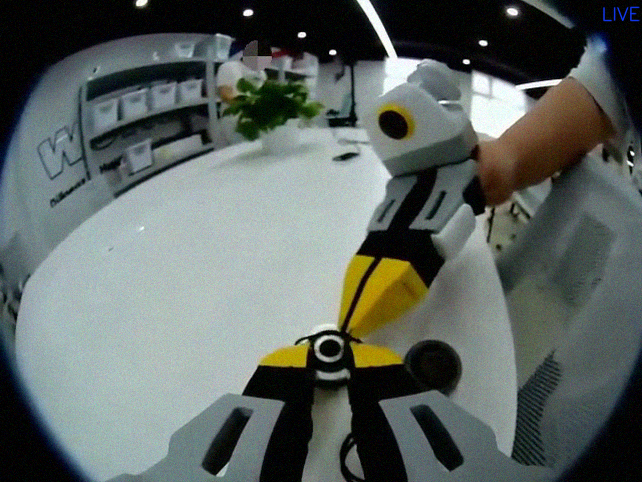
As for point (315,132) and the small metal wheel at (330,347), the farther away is point (315,132).
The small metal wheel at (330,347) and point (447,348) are 3.1 inches apart.
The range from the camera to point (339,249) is 9.3 inches.
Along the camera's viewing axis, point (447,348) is 4.4 inches out.
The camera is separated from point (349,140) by 35.8 inches.
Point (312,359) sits 4.2 inches from the camera.
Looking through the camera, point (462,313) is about 6.1 inches away.
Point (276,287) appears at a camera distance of 7.5 inches.
